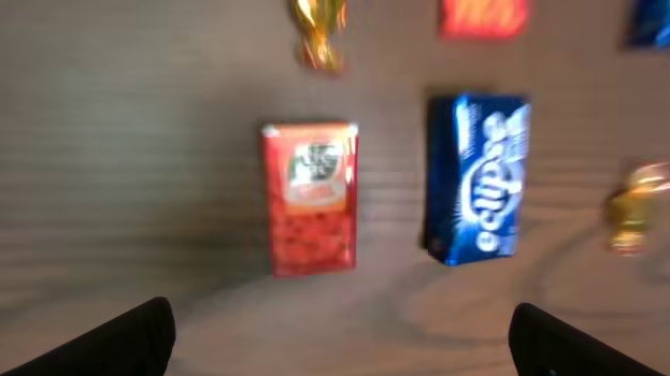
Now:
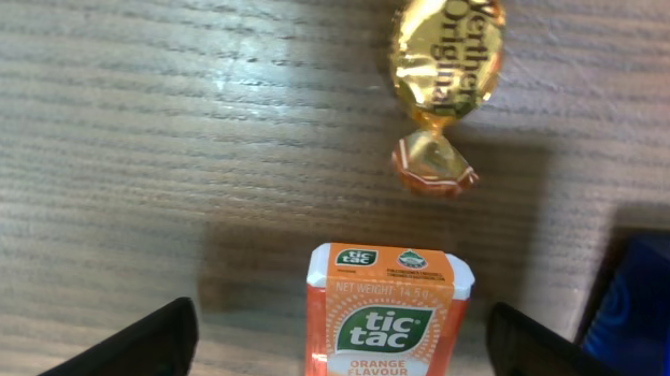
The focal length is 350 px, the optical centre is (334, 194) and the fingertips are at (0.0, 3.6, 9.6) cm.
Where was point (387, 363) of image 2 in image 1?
[322, 188]
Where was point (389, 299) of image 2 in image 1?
[313, 139]
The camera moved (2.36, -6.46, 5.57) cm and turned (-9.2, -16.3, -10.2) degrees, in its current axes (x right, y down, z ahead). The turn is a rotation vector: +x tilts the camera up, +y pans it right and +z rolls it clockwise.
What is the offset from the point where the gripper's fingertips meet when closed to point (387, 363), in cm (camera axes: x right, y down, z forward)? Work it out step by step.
In image 1: (322, 188)
Lens distortion: small
Corrected for the turn = (322, 188) rotated by (9.2, 16.3, 10.2) degrees = (430, 137)
Shift in y = 137 - 363 = -226 px
Pixels from centre = 137 - 194 = -57 px
Depth = (focal length * move down - pixels from centre * move ahead) / shift = (350 * (-6.46) - (-57) * 5.57) / (-226) = (-2261 - (-317.49)) / (-226) = -1943.51 / (-226) = 8.6 cm
Right of the camera = (x - centre x) * depth / focal length = (387 - 334) * 8.6 / 350 = 1.3 cm
Down from the camera = (y - centre y) * depth / focal length = (363 - 194) * 8.6 / 350 = 4.2 cm
From the fingertips = (right, down, depth) - fingertips = (1.3, 4.2, 8.6) - (0.0, 3.6, 9.6) = (1.3, 0.6, -1.0) cm
Would closing now pinch that exact spot? yes
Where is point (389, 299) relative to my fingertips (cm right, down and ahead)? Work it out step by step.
In image 1: (313, 139)
Lens distortion: small
Corrected for the turn = (313, 139) rotated by (9.2, 16.3, 10.2) degrees = (431, 83)
Shift in y = 83 - 299 = -216 px
Pixels from centre = 83 - 194 = -111 px
Depth = (focal length * move down - pixels from centre * move ahead) / shift = (350 * (-6.46) - (-111) * 5.57) / (-216) = (-2261 - (-618.27)) / (-216) = -1642.73 / (-216) = 7.6 cm
Right of the camera = (x - centre x) * depth / focal length = (389 - 334) * 7.6 / 350 = 1.2 cm
Down from the camera = (y - centre y) * depth / focal length = (299 - 194) * 7.6 / 350 = 2.3 cm
From the fingertips = (right, down, depth) - fingertips = (1.2, 2.3, 7.6) - (0.0, 3.6, 9.6) = (1.2, -1.3, -2.0) cm
Would closing now pinch that exact spot? no
